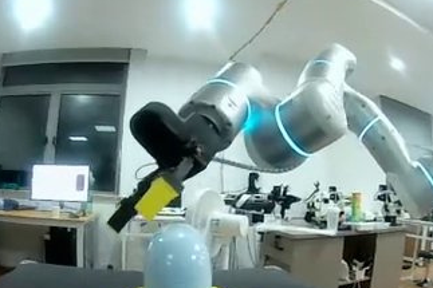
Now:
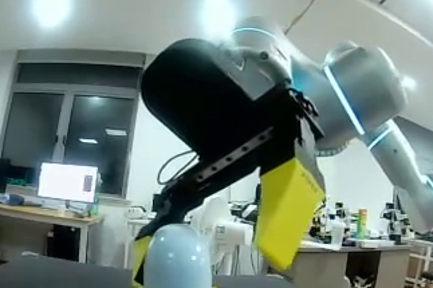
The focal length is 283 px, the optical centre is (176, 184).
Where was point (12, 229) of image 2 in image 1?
[9, 234]
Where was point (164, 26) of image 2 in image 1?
[147, 19]
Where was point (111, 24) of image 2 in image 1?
[94, 22]
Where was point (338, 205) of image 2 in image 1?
[331, 189]
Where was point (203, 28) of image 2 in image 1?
[185, 20]
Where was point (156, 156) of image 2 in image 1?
hidden
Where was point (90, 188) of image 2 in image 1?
[83, 187]
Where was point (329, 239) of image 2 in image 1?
[324, 224]
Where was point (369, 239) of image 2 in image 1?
[364, 221]
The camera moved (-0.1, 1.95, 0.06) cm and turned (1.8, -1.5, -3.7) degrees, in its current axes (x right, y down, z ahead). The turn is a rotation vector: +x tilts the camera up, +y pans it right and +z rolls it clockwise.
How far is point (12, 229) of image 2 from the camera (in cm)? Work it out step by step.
Same point in image 1: (9, 234)
Lens distortion: too large to triangulate
Depth by eye ≈ 222.0 cm
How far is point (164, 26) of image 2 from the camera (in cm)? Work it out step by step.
Same point in image 1: (147, 19)
Lens distortion: too large to triangulate
Depth by eye ≈ 222.6 cm
